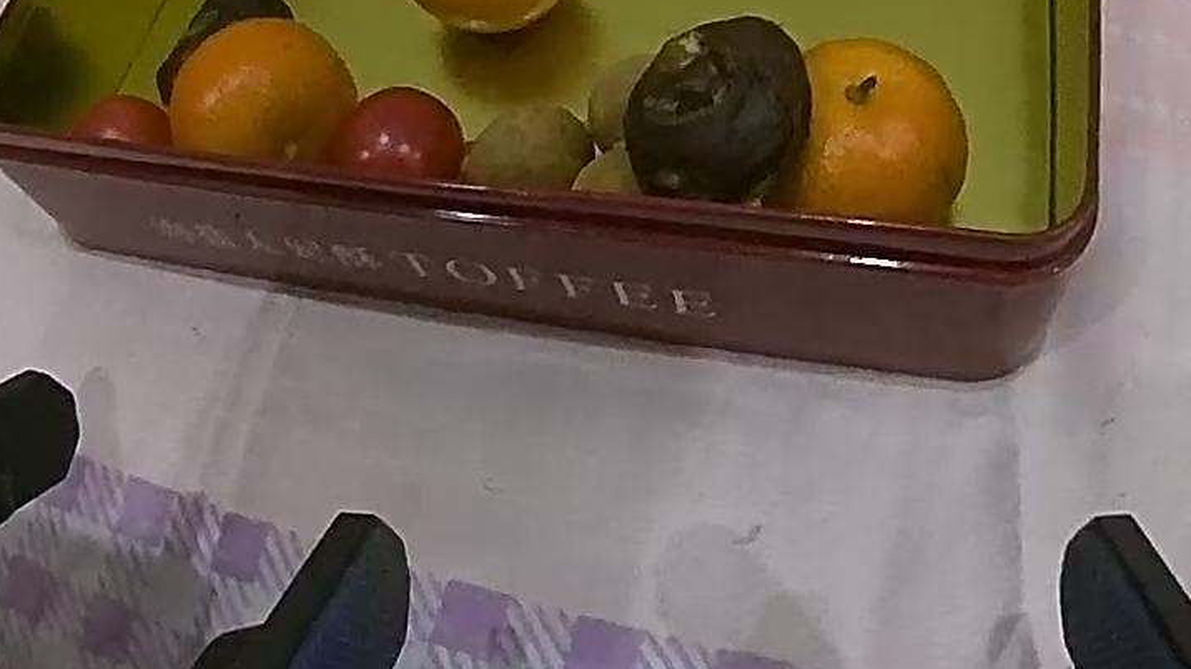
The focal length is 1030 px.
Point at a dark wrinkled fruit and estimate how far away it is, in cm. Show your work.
Pixel: (724, 100)
Opposite edges: (627, 109), (809, 109)
Size in the image = 809 − 627 = 182 px
Actual size ≈ 3.1 cm
Distance = focal length × actual size ÷ size in the image = 1030 × 3.1 ÷ 182 = 17.5 cm
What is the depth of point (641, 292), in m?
0.177
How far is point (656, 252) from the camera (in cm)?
16.2
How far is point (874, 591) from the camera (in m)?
0.172
